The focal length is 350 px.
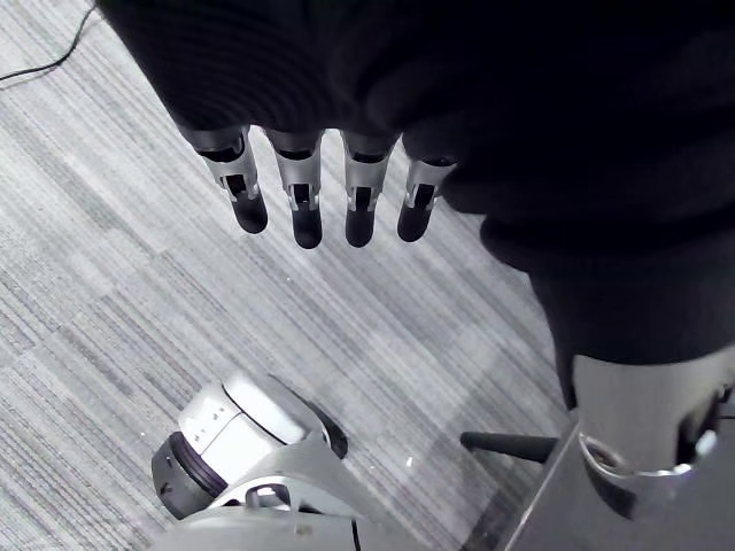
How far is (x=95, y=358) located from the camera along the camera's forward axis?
1.716ft

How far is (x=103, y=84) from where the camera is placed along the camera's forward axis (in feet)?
1.92

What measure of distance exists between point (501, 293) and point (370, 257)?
0.28 meters

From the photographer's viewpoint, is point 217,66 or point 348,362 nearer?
point 217,66

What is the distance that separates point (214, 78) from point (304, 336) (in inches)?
21.67

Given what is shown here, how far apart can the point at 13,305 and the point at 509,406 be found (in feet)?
2.75

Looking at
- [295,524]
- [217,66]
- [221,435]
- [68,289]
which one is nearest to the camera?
[217,66]

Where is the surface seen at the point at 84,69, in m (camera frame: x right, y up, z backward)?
(-0.501, 0.370, -0.583)

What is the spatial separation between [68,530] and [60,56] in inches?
29.57

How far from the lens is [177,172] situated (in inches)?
23.19

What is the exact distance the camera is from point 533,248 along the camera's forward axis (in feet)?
0.21

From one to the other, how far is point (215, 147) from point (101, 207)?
60.8 centimetres

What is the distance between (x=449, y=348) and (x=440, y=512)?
0.28 meters

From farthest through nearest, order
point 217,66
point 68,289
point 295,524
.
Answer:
point 68,289, point 295,524, point 217,66

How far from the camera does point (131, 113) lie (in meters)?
0.59

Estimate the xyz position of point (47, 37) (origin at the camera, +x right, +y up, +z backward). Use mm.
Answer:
(-568, 428, -577)

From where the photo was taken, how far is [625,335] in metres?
0.06

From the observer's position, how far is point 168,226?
574 millimetres

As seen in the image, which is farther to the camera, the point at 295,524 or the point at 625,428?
the point at 295,524

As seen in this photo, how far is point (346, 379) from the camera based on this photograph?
0.60 meters

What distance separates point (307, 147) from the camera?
0.13 m

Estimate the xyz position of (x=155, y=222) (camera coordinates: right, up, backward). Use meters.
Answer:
(-0.368, 0.106, -0.572)
